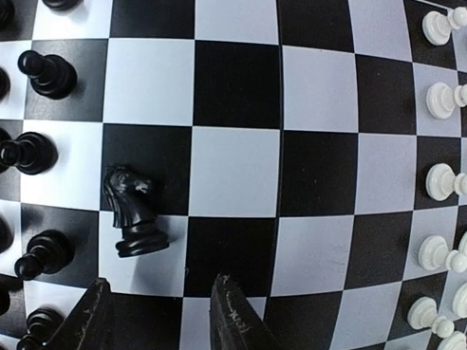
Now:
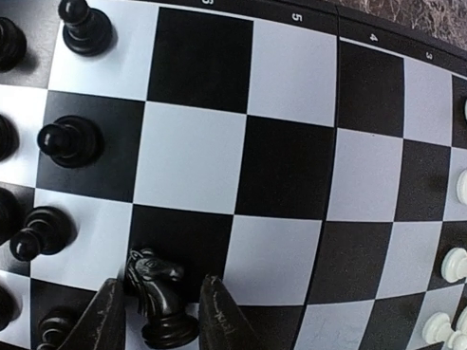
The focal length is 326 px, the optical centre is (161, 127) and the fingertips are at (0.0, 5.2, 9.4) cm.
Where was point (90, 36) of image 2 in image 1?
out of view
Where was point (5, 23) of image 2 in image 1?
out of view
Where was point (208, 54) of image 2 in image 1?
out of view
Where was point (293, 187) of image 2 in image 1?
[246, 99]
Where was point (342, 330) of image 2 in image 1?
[324, 249]
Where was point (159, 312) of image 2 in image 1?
[130, 222]
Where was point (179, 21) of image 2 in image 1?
out of view
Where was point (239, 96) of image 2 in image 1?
[187, 26]
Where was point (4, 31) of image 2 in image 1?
out of view
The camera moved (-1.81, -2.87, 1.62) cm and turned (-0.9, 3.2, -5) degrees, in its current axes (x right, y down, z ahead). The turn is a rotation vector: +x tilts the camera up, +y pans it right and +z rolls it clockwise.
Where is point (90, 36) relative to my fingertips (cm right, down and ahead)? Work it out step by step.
Same point in image 1: out of view, so can't triangulate
Estimated depth ≈ 9.2 cm
Right of the camera ≈ -2.1 cm
Down from the camera ≈ -2.7 cm
From the fingertips = (right, down, depth) − fingertips = (-2.1, -2.7, 9.2) − (0.0, 5.2, 9.4) = (-2.1, -7.9, -0.2) cm
Is that point where the fingertips would close? no
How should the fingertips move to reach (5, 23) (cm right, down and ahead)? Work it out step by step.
Same point in image 1: out of view, so can't triangulate
Estimated depth ≈ 9.3 cm
Right of the camera ≈ -5.0 cm
Down from the camera ≈ -3.4 cm
From the fingertips = (right, down, depth) − fingertips = (-5.0, -3.4, 9.3) − (0.0, 5.2, 9.4) = (-5.0, -8.6, -0.1) cm
Is that point where the fingertips would close? no
